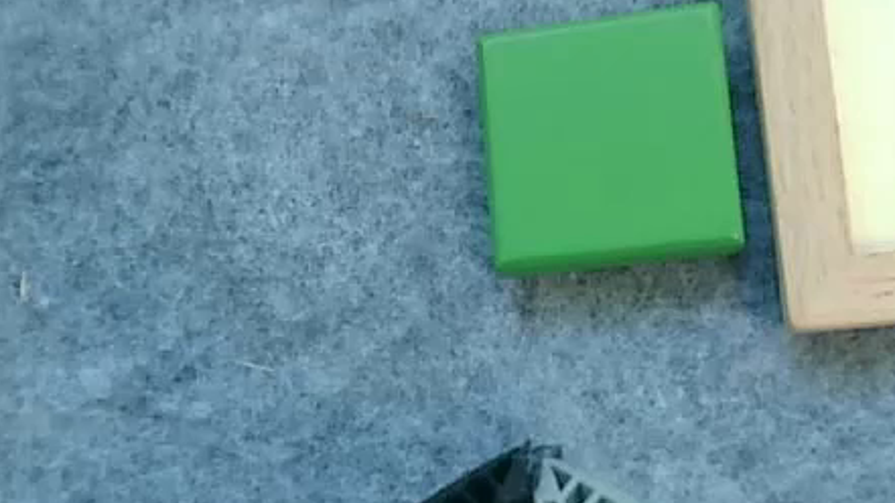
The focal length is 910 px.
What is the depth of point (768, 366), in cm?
12.8
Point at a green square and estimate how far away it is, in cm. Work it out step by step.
Location: (609, 134)
Edge pixels: (484, 153), (730, 127)
Size in the image = √((730 - 484)² + (153 - 127)²) = 247 px
Physical size ≈ 3.3 cm
Distance = focal length · physical size / size in the image = 910 · 3.3 / 247 = 12.2 cm
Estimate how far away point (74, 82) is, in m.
0.14
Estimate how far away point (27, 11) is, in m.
0.15
